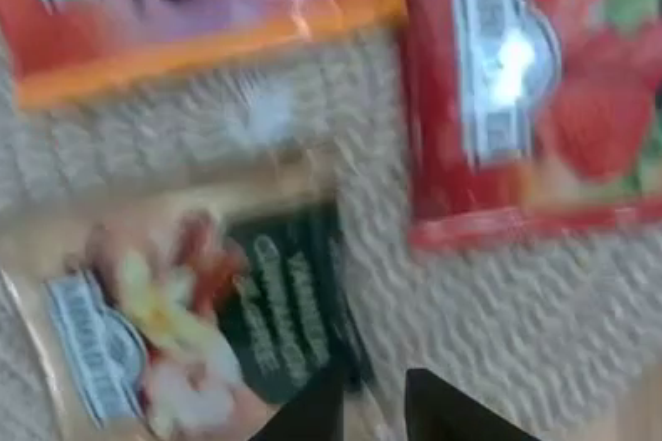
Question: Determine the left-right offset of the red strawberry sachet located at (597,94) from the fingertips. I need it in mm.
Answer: right 40

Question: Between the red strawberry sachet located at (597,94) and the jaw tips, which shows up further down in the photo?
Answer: the jaw tips

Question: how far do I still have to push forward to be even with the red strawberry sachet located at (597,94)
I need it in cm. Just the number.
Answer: 1.0

